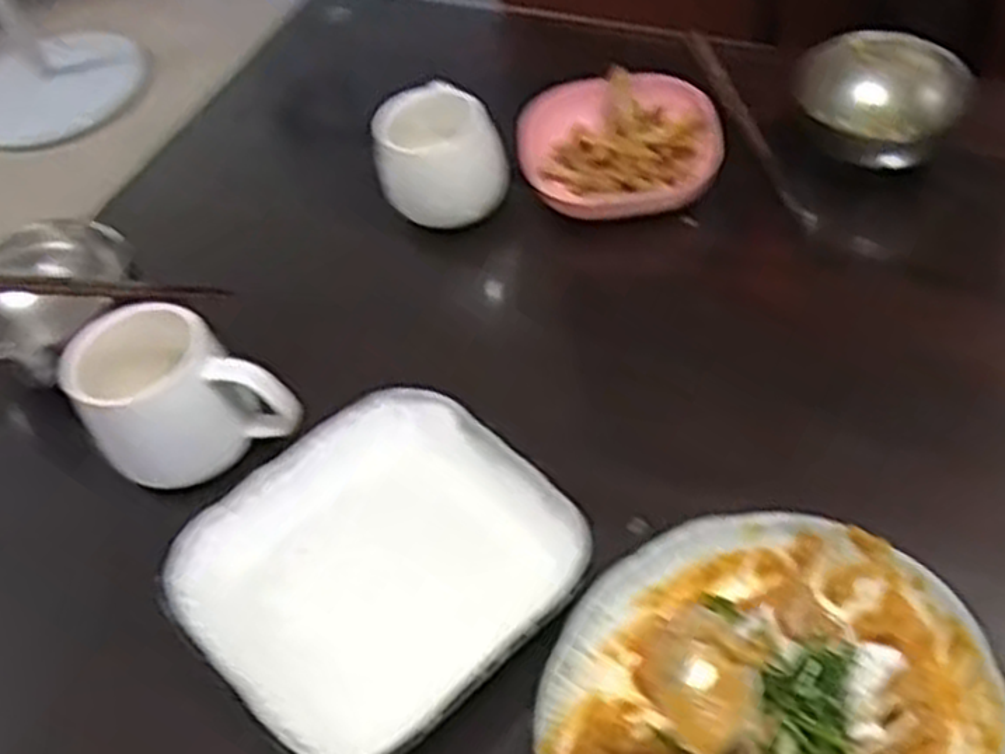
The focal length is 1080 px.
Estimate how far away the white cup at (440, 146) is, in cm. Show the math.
Edges: (440, 80), (440, 229)
Physical size: about 11.3 cm
Apparent size = 229 - 80 = 149 px
Depth = focal length * physical size / apparent size = 1080 * 11.3 / 149 = 81.9 cm
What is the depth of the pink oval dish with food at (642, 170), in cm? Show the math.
Edges: (516, 143), (725, 143)
Physical size: about 16.2 cm
Apparent size = 725 - 516 = 209 px
Depth = focal length * physical size / apparent size = 1080 * 16.2 / 209 = 83.7 cm
